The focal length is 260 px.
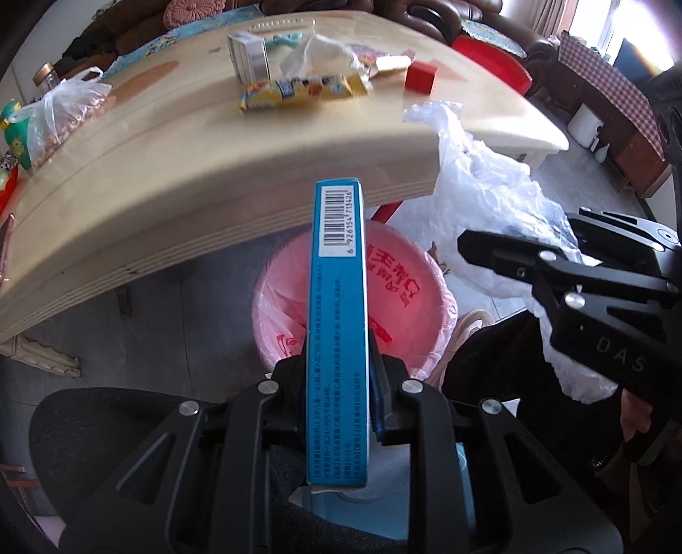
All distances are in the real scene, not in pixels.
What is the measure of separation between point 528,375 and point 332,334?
1.053 feet

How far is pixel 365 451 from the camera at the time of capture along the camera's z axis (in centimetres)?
6.2

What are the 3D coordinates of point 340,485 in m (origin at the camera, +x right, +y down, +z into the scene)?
(0.000, 0.061, 0.058)

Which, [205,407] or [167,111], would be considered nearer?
[205,407]

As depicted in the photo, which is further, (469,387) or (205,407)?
(469,387)

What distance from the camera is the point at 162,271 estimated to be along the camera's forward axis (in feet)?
2.054

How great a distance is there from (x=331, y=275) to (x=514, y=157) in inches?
12.79

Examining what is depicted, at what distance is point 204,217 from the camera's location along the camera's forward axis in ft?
0.638

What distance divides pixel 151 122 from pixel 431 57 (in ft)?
1.377

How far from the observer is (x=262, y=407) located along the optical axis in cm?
6.9

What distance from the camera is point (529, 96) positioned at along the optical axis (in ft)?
4.468

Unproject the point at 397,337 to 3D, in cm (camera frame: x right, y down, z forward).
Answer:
(10.8, 12.1, 48.7)

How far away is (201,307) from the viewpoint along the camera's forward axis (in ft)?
1.945

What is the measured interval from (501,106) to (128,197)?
1.370 ft

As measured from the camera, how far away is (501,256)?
0.095m

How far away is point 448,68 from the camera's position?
28.1 cm

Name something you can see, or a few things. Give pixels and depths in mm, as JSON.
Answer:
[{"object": "pink-lined trash bin", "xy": [401, 294], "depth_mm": 435}, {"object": "flat blue box", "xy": [339, 298], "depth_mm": 82}]

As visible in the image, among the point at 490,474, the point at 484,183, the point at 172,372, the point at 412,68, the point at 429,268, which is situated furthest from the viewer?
the point at 172,372
